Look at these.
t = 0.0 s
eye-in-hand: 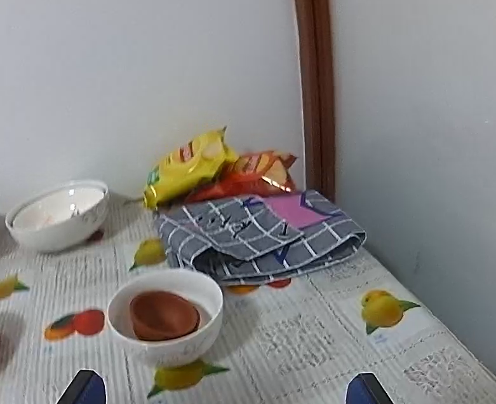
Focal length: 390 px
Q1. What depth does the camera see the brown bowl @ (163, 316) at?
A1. Approx. 38.8 cm

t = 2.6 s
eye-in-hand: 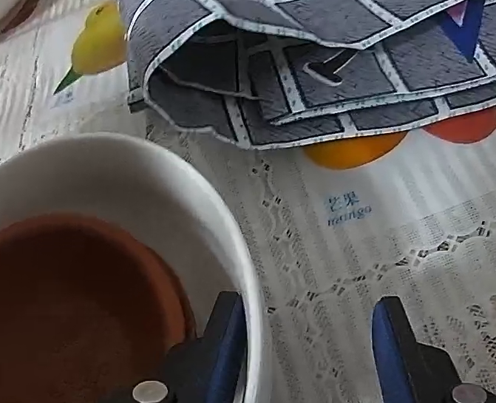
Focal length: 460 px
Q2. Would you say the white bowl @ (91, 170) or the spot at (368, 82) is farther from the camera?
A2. The spot at (368, 82)

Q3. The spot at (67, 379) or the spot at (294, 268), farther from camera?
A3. The spot at (294, 268)

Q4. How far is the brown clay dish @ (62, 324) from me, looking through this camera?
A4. Approx. 12.4 cm

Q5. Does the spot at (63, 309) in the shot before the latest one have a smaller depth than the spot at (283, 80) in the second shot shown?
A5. No

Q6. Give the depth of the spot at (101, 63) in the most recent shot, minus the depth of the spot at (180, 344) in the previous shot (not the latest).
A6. -8.7 cm

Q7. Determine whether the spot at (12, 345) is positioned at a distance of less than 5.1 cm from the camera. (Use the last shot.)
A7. No

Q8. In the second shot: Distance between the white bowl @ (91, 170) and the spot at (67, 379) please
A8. Approx. 6.3 cm

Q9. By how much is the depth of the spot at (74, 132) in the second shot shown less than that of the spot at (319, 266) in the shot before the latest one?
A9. 29.1 cm

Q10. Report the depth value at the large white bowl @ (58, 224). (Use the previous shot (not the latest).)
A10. Approx. 55.6 cm

